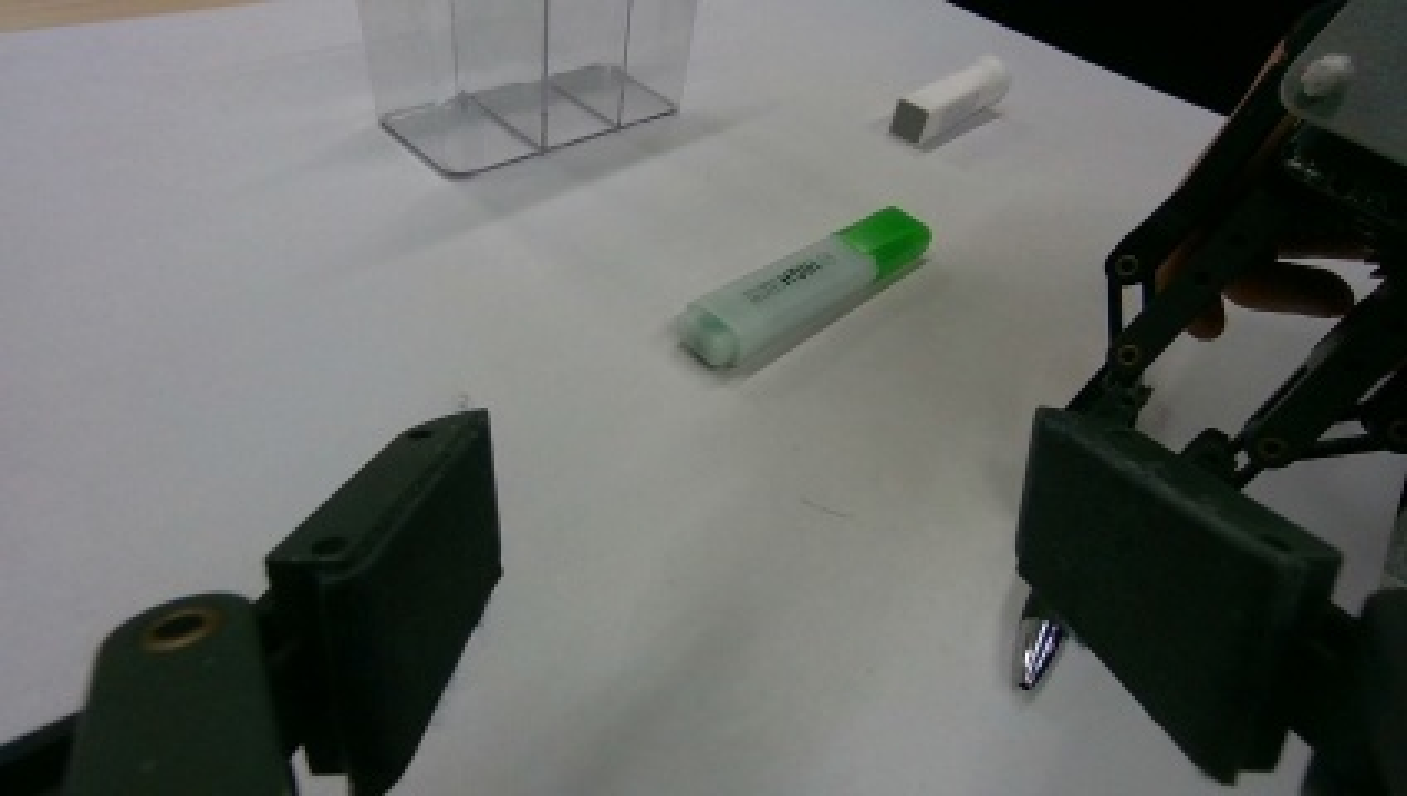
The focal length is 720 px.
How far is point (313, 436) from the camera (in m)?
0.184
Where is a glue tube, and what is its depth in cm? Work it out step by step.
Pixel: (798, 290)
Edge pixels: (790, 256), (822, 318)
Apparent size = √((822 - 790)² + (318 - 256)²) = 70 px
True size ≈ 2.4 cm
Depth = focal length × true size / apparent size = 720 × 2.4 / 70 = 24.7 cm
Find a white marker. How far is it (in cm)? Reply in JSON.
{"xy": [940, 107], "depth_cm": 35.3}
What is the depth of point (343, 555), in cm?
6.4
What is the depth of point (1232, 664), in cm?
6.6
